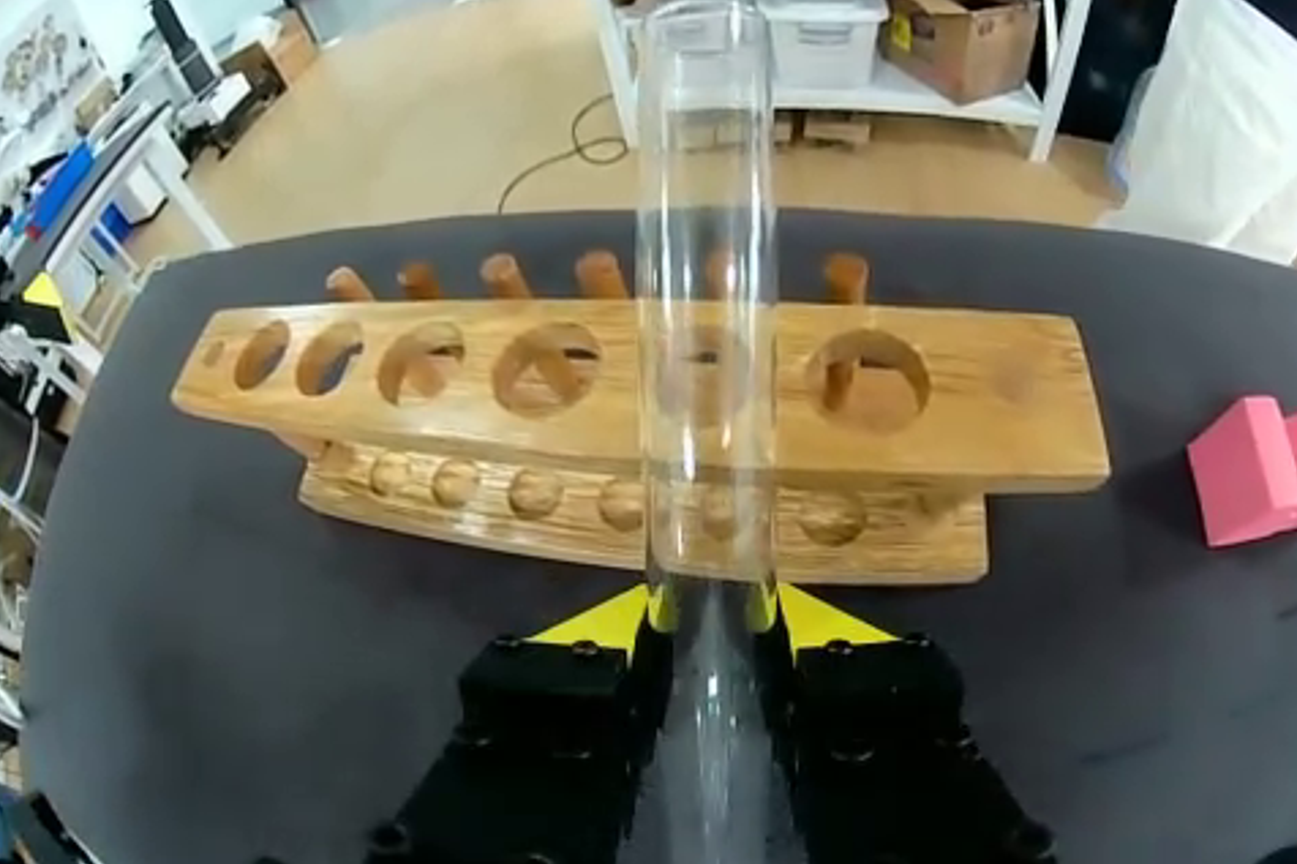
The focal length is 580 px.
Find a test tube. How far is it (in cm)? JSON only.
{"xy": [707, 216], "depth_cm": 9.1}
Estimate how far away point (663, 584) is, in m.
0.092
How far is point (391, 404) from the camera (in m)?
0.104
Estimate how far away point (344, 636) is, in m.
0.157
